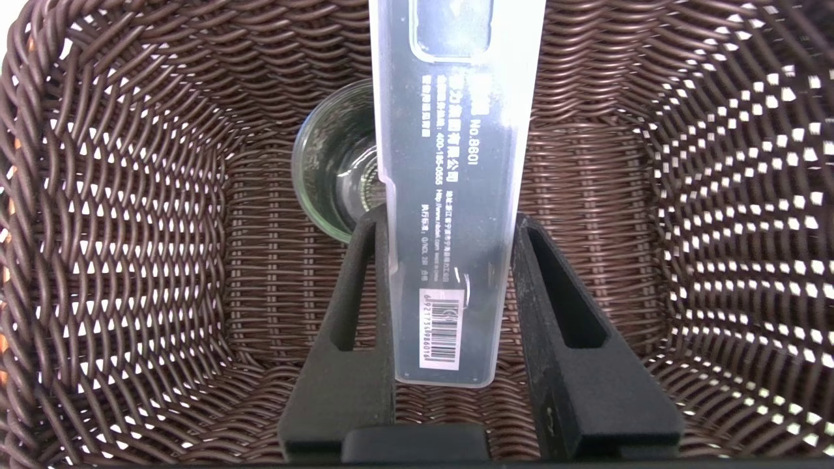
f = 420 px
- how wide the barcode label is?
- 0.6 inches
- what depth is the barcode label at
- 6.1 inches
